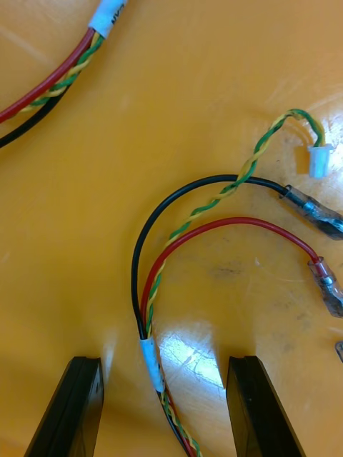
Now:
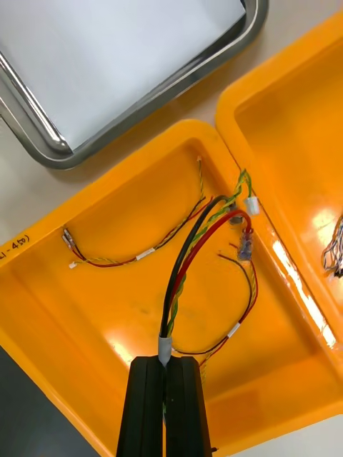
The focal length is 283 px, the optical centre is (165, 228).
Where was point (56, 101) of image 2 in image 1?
out of view
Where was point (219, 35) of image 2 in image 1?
out of view
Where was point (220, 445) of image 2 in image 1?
out of view
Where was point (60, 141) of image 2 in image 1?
out of view
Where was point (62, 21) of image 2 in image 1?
out of view
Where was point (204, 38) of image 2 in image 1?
out of view
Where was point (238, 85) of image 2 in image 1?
out of view
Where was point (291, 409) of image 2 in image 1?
out of view
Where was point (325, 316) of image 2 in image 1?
out of view
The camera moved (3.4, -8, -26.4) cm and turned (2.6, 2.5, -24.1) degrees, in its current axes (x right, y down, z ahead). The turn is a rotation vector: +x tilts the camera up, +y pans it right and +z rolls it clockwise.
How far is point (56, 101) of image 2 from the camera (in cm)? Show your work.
Match in image 1: out of view, so can't triangulate
Depth by eye ≈ 29.0 cm
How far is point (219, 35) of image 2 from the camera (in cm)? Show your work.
Match in image 1: out of view, so can't triangulate
Depth by eye ≈ 26.1 cm
